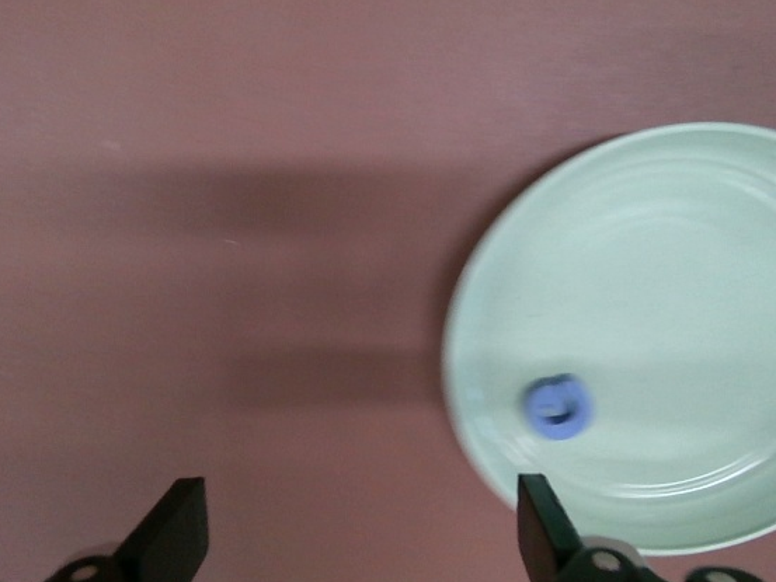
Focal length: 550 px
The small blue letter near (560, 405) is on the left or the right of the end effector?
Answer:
The small blue letter near (560, 405)? right.
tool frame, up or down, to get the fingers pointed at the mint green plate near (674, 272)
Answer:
It's up.
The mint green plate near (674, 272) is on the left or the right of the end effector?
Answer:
The mint green plate near (674, 272)? right.
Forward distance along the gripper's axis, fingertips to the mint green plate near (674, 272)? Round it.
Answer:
About 0.09 metres along the axis.
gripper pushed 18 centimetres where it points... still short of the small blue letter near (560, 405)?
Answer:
Nope
